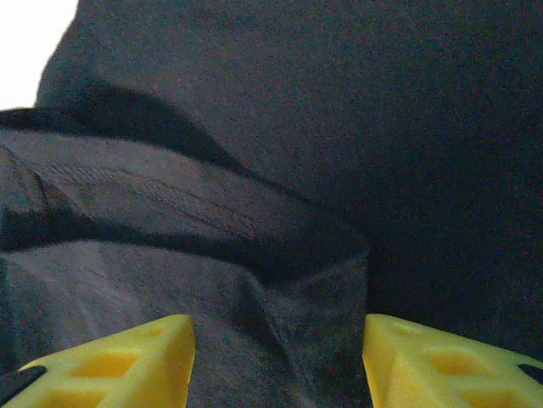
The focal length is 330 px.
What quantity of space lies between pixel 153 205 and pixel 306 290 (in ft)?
0.267

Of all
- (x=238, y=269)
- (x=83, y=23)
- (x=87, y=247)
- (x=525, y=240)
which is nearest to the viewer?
(x=525, y=240)

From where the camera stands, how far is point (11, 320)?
0.188 meters

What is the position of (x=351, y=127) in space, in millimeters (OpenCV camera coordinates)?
(25, -25, 103)

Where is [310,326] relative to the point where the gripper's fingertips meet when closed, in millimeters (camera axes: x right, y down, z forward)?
(10, 0, 4)

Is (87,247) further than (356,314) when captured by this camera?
Yes

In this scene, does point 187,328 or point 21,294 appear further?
point 21,294

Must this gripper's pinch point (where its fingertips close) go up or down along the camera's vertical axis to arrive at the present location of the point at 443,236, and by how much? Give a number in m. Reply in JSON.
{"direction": "up", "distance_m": 0.026}

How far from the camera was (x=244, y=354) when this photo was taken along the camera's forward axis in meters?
0.119

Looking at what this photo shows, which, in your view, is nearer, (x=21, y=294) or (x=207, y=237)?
(x=207, y=237)

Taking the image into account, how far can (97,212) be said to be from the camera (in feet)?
0.517

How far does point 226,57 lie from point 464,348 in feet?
0.393

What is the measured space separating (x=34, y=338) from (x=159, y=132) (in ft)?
0.459

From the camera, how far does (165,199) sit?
139 millimetres

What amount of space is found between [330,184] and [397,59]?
0.138ft

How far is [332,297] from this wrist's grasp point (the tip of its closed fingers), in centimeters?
1.8

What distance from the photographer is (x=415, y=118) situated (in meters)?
0.096

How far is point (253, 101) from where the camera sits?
121mm

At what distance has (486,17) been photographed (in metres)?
0.088

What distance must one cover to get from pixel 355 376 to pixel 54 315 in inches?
6.20

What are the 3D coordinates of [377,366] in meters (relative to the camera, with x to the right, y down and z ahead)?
(0.026, 0.039, 0.081)

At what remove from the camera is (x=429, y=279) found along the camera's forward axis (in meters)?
0.094

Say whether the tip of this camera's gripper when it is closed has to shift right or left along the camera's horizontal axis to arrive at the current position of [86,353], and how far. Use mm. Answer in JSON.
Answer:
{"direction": "left", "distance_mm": 41}

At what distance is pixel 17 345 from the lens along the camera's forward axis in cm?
18.6

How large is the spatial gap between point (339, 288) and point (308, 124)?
0.175ft

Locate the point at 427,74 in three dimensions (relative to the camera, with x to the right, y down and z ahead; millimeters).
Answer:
(44, -38, 94)

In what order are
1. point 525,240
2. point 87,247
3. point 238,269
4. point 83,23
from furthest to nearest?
1. point 83,23
2. point 87,247
3. point 238,269
4. point 525,240
